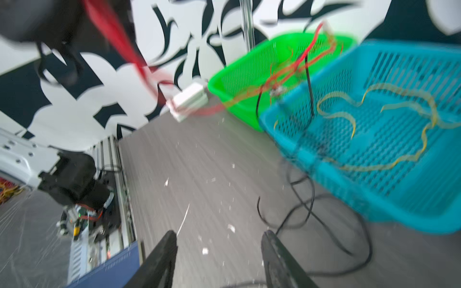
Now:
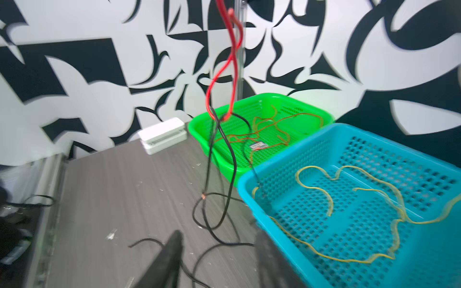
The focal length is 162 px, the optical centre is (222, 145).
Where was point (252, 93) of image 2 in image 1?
[265, 40]
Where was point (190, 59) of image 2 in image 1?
[196, 21]
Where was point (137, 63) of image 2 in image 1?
[150, 39]
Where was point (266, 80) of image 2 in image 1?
[278, 21]
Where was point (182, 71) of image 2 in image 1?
[191, 36]
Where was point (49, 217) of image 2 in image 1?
[120, 179]
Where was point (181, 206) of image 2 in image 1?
[215, 154]
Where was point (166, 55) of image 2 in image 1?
[174, 23]
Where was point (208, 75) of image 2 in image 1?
[217, 32]
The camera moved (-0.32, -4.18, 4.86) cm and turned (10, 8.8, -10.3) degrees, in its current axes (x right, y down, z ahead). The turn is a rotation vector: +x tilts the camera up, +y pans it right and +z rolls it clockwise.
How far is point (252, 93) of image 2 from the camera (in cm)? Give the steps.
Same point in image 1: (265, 40)
Lens distortion: small, but non-square pixels can throw off triangulation
Depth ≈ 74.3 cm
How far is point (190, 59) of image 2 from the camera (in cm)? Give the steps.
Same point in image 1: (196, 21)
Lens distortion: small, but non-square pixels can throw off triangulation
Depth ≈ 62.1 cm
